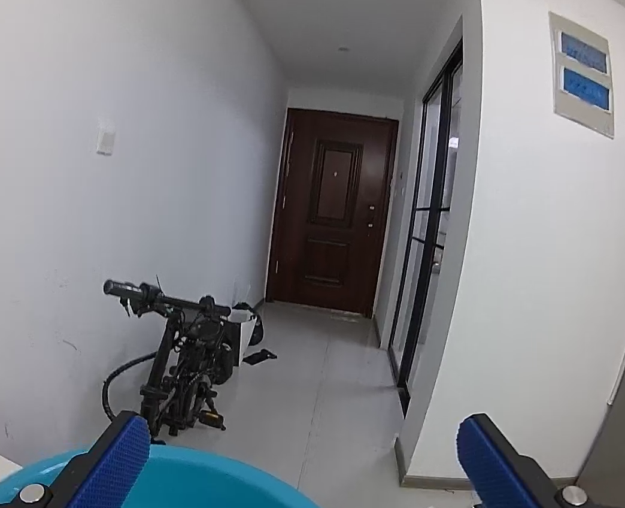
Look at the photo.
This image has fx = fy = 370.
Depth estimate for point <411, 287>, please. Use a full sentence.
Answer: From the lens, point <411, 287> is about 2.61 m away.
What depth would a depth sensor at the camera report for point <547, 150>? Use a full sentence.
Answer: From the lens, point <547, 150> is about 1.16 m away.
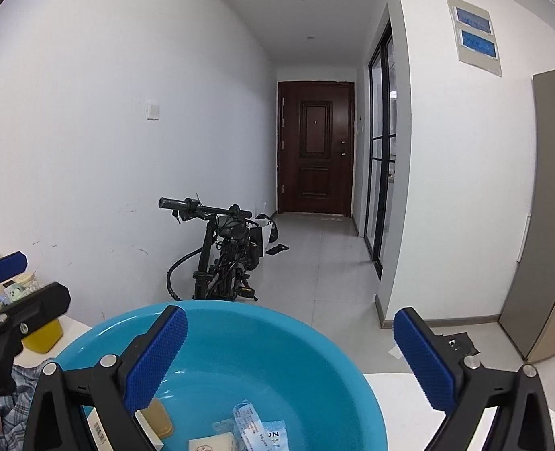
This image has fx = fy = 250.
Depth estimate for point <174, 104>, please. Use a full sentence.
Answer: From the lens, point <174, 104> is about 1.19 m away.
What depth would a depth sensor at the camera report for point <202, 316>? Use a full sentence.
Answer: From the lens, point <202, 316> is about 0.30 m away.
